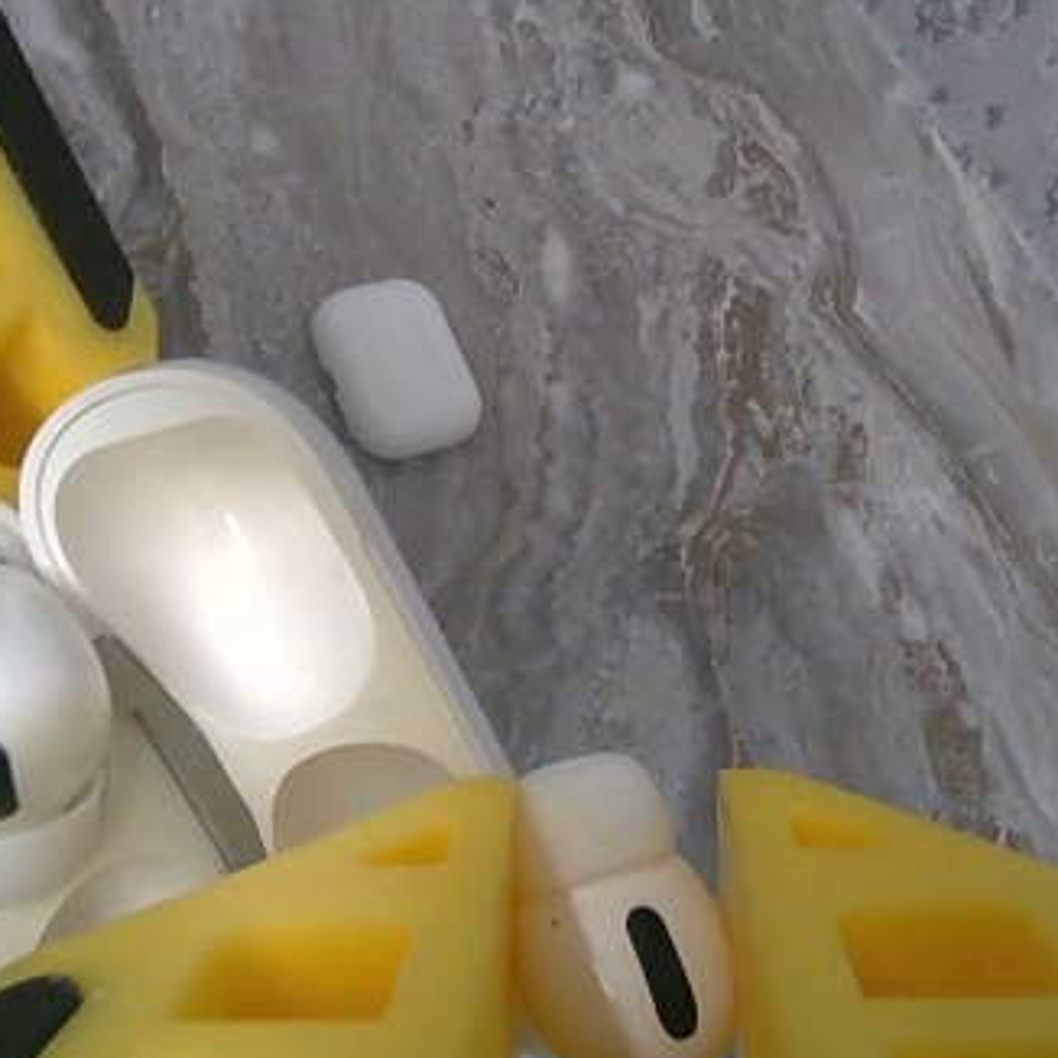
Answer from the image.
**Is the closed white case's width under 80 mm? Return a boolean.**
true

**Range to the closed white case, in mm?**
402 mm

